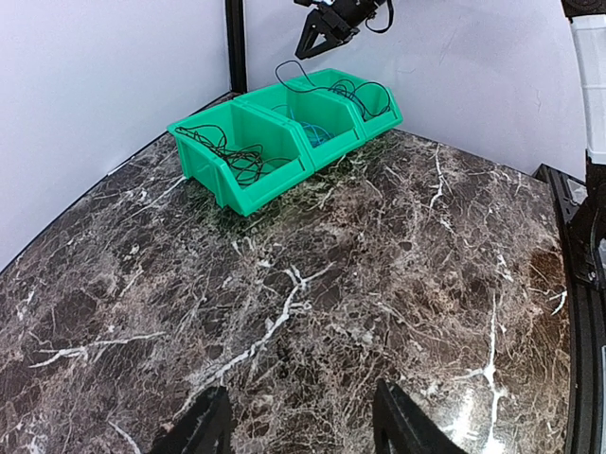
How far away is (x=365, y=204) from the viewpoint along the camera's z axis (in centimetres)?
42.7

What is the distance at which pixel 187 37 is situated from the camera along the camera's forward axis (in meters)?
0.555

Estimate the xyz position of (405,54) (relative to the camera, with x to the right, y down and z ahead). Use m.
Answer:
(0.214, -0.337, 0.543)

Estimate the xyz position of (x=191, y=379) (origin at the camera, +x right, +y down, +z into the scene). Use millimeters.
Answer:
(-93, 136, 261)

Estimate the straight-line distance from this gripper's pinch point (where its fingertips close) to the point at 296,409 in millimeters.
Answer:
184

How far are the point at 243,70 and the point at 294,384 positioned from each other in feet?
2.319

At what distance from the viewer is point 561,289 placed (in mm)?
322

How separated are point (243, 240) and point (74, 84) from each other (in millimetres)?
361

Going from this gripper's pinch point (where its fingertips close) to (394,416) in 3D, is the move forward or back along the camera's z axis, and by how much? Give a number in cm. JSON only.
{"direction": "back", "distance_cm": 2.3}

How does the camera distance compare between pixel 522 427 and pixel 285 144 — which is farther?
pixel 285 144

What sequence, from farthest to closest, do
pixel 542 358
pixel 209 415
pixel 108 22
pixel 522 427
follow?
pixel 108 22, pixel 542 358, pixel 522 427, pixel 209 415

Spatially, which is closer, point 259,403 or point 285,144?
point 259,403

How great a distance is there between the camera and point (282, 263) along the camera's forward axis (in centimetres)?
35.7

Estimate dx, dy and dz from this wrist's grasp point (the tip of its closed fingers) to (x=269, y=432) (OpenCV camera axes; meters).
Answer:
(-0.024, 0.114, 0.139)

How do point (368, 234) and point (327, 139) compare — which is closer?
point (368, 234)

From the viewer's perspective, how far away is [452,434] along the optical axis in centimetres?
22.2

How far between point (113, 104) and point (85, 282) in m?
0.312

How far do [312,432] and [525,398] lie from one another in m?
0.214

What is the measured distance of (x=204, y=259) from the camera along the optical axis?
1.176 feet

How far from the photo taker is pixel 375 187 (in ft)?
1.488

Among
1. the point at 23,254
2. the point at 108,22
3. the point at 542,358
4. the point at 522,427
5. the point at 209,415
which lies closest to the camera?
the point at 209,415

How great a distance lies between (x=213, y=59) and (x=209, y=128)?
0.982 feet

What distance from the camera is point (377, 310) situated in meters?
0.315

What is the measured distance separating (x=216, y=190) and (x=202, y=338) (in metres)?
0.188

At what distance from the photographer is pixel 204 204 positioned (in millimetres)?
423

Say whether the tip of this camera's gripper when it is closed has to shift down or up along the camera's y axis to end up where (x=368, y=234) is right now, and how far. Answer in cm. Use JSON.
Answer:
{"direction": "up", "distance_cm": 4.7}

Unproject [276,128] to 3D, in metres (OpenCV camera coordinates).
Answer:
(-0.025, -0.135, 0.423)
